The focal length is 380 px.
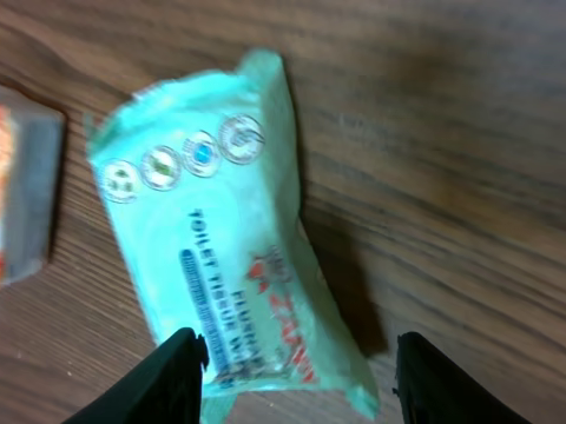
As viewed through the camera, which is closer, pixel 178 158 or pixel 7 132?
pixel 178 158

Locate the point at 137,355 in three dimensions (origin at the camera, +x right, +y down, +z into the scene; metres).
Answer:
(-0.066, 0.066, 0.180)

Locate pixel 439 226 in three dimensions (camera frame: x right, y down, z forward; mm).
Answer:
(50, 5, 120)

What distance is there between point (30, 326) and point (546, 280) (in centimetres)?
23.0

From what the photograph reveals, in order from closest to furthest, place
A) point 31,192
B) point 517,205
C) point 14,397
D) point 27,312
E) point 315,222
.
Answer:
point 517,205, point 315,222, point 31,192, point 27,312, point 14,397

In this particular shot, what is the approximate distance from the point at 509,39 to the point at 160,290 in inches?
5.01

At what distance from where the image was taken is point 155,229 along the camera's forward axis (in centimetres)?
12.2

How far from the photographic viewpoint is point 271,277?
11.8 cm

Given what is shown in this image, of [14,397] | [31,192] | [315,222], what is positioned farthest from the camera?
[14,397]

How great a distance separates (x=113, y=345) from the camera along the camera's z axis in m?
0.18

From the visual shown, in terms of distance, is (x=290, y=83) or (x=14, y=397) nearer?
(x=290, y=83)

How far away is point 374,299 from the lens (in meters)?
0.13

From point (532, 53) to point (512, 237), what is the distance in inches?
2.09

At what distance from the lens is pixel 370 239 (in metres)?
0.13

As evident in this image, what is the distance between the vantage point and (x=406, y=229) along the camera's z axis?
0.12 m

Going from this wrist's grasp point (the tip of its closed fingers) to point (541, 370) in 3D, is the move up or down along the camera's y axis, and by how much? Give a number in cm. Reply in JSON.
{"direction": "down", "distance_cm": 1.8}

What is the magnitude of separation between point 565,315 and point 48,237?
0.662ft

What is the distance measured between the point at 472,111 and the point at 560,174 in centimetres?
3.1

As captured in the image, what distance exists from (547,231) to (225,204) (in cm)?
9.7

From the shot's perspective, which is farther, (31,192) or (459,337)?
(31,192)

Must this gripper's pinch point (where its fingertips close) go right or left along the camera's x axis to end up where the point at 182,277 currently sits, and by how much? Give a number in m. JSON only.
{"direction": "left", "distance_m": 0.038}

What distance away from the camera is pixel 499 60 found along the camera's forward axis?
0.10 metres

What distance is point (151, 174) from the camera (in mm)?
119

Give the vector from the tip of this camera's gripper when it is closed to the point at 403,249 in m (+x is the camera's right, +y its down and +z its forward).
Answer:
(0.034, -0.022, 0.031)

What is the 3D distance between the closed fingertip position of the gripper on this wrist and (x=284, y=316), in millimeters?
25

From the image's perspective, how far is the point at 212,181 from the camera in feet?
0.38

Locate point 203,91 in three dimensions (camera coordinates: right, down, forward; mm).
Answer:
(-24, -37, 119)
